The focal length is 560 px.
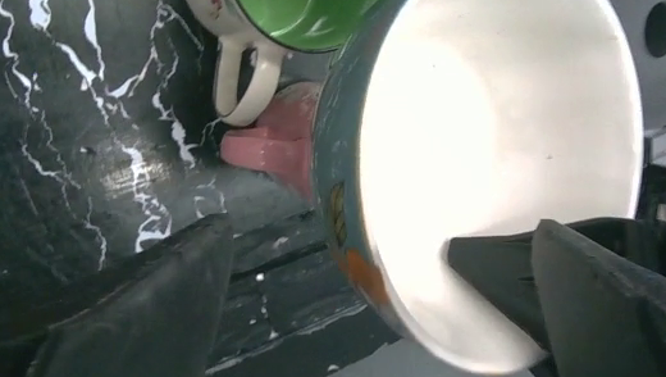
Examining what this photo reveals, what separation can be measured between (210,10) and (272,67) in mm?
57

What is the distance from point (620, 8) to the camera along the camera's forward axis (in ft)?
1.558

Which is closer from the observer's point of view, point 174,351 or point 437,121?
point 174,351

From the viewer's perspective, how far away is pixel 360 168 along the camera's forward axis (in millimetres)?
152

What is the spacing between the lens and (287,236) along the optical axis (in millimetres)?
466

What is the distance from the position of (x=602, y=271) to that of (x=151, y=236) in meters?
0.362

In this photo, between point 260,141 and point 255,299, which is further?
point 255,299

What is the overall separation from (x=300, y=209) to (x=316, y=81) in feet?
0.345

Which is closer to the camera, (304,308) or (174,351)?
(174,351)

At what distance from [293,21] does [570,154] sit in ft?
0.771

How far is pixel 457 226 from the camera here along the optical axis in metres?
0.257

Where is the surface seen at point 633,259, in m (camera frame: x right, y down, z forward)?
(0.115, 0.027, 0.202)

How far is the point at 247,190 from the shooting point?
0.436 m

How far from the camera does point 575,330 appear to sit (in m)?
0.113

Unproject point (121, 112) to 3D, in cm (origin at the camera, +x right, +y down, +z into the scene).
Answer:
(-14.0, -5.1, 38.3)

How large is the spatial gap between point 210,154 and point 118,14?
11.2 centimetres

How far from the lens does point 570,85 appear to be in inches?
9.30

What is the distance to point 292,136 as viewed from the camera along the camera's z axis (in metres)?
0.332

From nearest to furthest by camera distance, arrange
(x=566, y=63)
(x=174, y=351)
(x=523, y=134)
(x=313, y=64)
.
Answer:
(x=174, y=351) → (x=566, y=63) → (x=523, y=134) → (x=313, y=64)

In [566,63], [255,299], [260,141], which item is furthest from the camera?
[255,299]

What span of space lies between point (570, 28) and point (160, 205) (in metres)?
0.303

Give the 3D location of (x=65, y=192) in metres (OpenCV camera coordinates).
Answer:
(-0.174, 0.002, 0.382)

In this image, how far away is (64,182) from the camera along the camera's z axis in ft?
1.247
